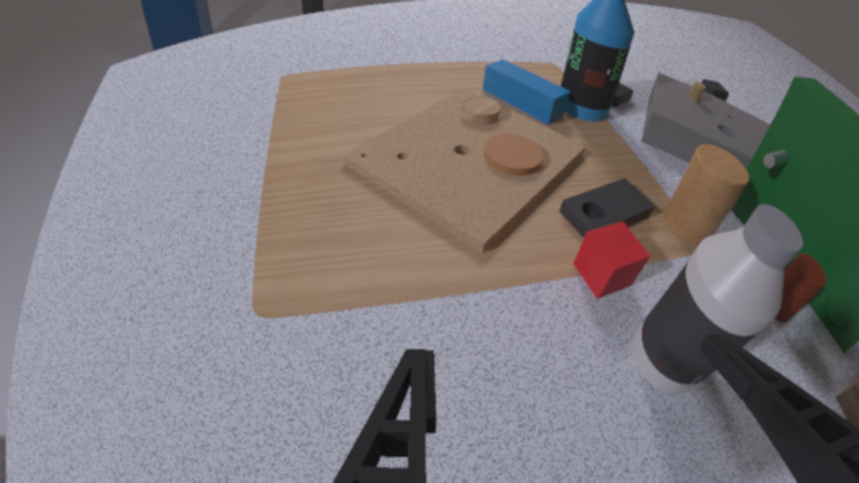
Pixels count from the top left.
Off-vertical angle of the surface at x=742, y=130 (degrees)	90 deg
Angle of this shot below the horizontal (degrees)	48 deg
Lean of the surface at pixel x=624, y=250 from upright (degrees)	90 deg
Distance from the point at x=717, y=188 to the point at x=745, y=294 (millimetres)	145 millimeters
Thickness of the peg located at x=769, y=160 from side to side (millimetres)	11 millimeters
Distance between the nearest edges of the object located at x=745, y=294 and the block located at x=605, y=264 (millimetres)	29 millimeters
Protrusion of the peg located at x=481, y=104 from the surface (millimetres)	11 millimeters
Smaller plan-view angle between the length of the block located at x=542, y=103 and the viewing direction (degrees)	47 deg
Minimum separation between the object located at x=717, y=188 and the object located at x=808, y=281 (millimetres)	69 millimeters
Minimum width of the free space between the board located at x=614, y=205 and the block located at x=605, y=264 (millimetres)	11 millimeters
